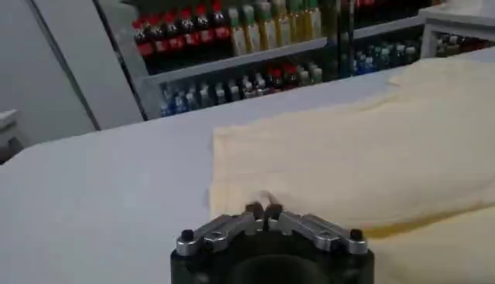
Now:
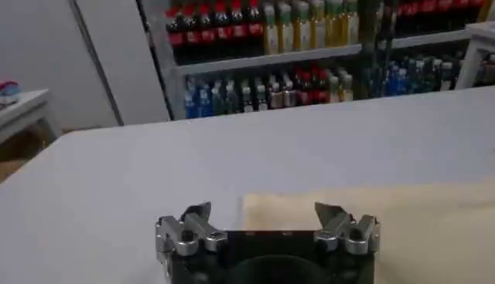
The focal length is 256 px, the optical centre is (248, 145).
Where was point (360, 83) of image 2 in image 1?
[329, 75]
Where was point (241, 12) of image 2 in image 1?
[206, 17]
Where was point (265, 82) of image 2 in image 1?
[239, 83]
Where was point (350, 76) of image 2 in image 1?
[320, 69]
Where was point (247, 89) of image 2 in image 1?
[222, 92]
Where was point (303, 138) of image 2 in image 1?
[251, 125]
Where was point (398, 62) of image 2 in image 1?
[365, 51]
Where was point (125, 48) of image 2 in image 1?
[100, 64]
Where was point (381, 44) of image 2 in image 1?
[344, 35]
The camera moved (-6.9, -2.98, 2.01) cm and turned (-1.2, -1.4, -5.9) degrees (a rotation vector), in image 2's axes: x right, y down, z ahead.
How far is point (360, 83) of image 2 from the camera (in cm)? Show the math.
Same point in image 1: (329, 75)
Lens distortion: small
Corrected for the turn = (329, 75) rotated by (1.2, 1.4, 5.9) degrees = (344, 78)
Disparity in x = 344 - 360 = -16 px
Pixels from centre = 344 - 248 = 96 px
Depth = (focal length * move right - pixels from centre * move ahead) / disparity = (256 * (-6.9) - 96 * 2.01) / (-16) = (-1766.4 - 192.96) / (-16) = -1959.36 / (-16) = 122.5 cm
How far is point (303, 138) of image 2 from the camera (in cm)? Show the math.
Same point in image 1: (251, 125)
Lens distortion: small
Corrected for the turn = (251, 125) rotated by (1.2, 1.4, 5.9) degrees = (260, 120)
Disparity in x = 260 - 303 = -43 px
Pixels from centre = 260 - 248 = 12 px
Depth = (focal length * move right - pixels from centre * move ahead) / disparity = (256 * (-6.9) - 12 * 2.01) / (-43) = (-1766.4 - 24.12) / (-43) = -1790.52 / (-43) = 41.6 cm
